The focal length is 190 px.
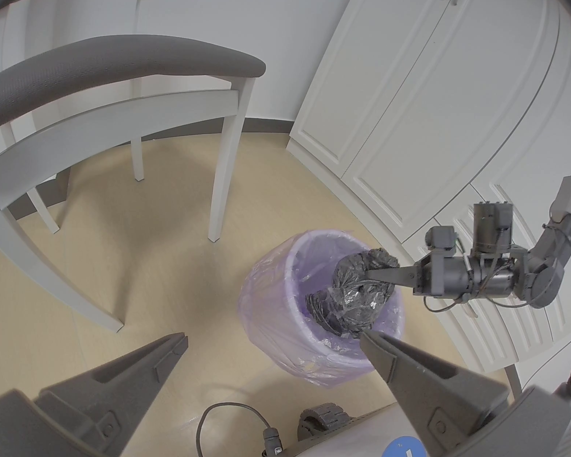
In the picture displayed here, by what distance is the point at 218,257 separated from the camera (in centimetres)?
47.9

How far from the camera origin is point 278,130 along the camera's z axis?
45.94 inches

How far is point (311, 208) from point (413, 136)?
0.482 m

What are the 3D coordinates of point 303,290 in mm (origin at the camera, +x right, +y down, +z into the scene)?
(36, 119, 353)

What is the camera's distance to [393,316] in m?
0.277

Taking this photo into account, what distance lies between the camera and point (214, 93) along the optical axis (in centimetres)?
20.1

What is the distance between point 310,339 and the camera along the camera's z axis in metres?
0.201

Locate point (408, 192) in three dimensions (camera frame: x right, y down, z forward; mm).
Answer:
(473, -141, 661)

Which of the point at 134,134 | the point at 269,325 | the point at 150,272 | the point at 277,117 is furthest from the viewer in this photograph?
the point at 277,117

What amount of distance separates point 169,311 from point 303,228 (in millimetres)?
499

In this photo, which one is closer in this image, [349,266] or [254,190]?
[349,266]

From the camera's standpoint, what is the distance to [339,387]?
368mm

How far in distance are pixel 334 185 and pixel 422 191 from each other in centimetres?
40.4

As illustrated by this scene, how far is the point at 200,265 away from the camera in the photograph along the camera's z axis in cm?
44.2

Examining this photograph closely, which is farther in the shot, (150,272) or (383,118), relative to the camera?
(383,118)

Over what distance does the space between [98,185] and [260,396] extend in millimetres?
772

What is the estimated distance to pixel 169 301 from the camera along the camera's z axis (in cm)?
35.5

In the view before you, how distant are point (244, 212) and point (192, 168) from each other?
28.9cm

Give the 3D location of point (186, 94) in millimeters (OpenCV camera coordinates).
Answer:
(-103, -148, 164)

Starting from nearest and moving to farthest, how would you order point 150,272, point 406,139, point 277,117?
point 150,272 → point 406,139 → point 277,117

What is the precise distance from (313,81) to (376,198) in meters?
0.629

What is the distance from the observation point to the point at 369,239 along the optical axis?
0.810 metres

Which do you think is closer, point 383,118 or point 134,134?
point 134,134
